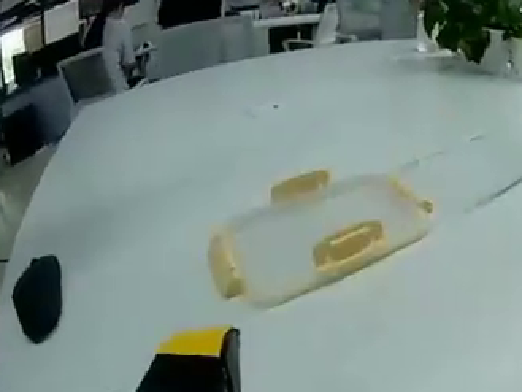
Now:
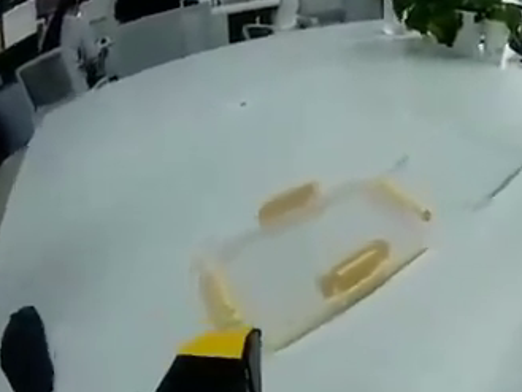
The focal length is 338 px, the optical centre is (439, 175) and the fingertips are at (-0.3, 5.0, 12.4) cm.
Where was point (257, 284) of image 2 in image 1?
[260, 251]
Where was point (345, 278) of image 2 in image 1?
[337, 248]
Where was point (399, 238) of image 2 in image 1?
[396, 224]
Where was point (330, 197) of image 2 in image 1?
[339, 187]
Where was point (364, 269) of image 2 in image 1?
[357, 243]
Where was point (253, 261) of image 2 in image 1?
[259, 232]
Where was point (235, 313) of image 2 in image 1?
[236, 272]
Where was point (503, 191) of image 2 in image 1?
[509, 192]
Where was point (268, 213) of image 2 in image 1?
[280, 193]
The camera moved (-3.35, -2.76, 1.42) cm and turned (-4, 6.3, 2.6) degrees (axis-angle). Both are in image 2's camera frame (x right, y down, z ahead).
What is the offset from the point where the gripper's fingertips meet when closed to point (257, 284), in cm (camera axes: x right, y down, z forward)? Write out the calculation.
Match in image 1: (260, 251)
Lens distortion: too large to triangulate
Depth by eye ≈ 21.9 cm
Right of the camera ≈ -13.7 cm
Down from the camera ≈ 8.2 cm
From the fingertips = (right, down, depth) − fingertips = (-13.7, 8.2, 21.9) − (-0.3, 5.0, 12.4) = (-13.4, 3.2, 9.5) cm
Between the fingers? no
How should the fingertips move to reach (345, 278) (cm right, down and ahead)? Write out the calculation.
Match in image 1: (337, 248)
Lens distortion: small
Corrected for the turn = (337, 248) rotated by (4, -6.3, -2.6) degrees = (300, 232)
Disparity in y = 232 − 278 = -46 px
Pixels from centre = 232 − 175 = 57 px
Depth = (focal length × move down − pixels from centre × move ahead) ÷ disparity = (338 × (-2.76) − 57 × 1.42) ÷ (-46) = (-932.88 − 80.94) ÷ (-46) = -1013.82 ÷ (-46) = 22.0 cm
Right of the camera ≈ -6.5 cm
Down from the camera ≈ 7.2 cm
From the fingertips = (right, down, depth) − fingertips = (-6.5, 7.2, 22.0) − (-0.3, 5.0, 12.4) = (-6.2, 2.2, 9.6) cm
Between the fingers? no
